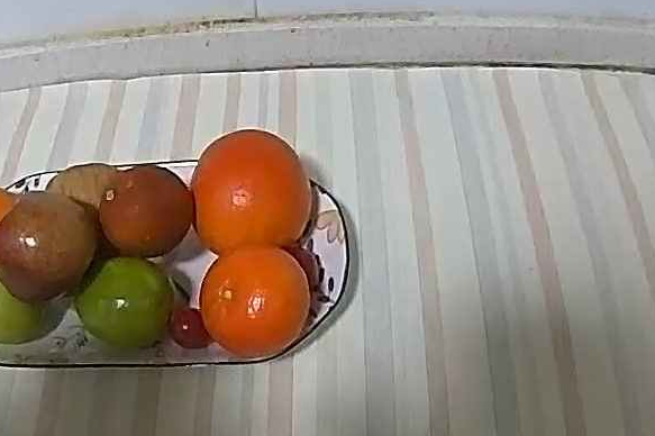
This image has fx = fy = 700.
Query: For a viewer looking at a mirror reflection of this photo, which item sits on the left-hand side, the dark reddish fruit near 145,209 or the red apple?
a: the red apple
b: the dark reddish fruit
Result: b: the dark reddish fruit
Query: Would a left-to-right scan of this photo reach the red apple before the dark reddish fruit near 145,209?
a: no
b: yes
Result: b: yes
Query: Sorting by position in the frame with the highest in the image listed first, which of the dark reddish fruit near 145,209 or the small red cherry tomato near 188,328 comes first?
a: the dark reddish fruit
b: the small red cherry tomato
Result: a: the dark reddish fruit
